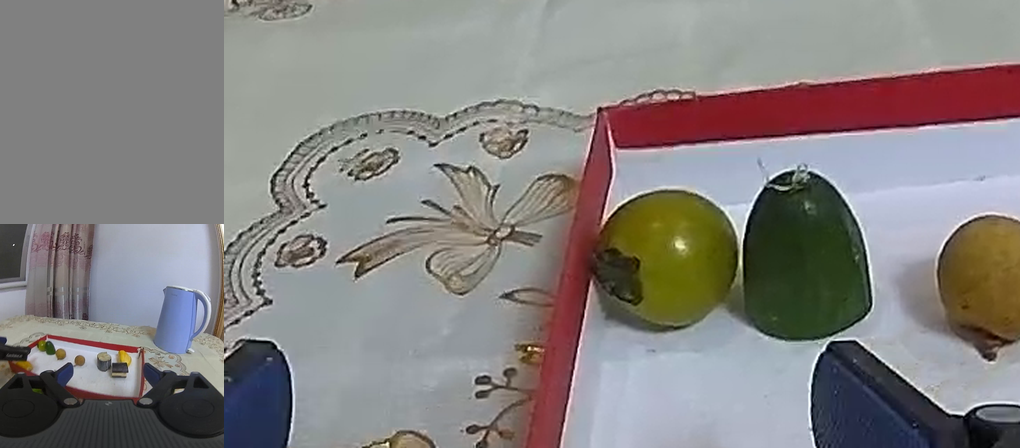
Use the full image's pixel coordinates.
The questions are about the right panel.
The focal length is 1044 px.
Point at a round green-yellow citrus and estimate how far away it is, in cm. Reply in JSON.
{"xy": [672, 261], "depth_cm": 24.5}
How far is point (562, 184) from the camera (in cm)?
33.3
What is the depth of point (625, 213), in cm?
25.5
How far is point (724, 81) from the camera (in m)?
0.38
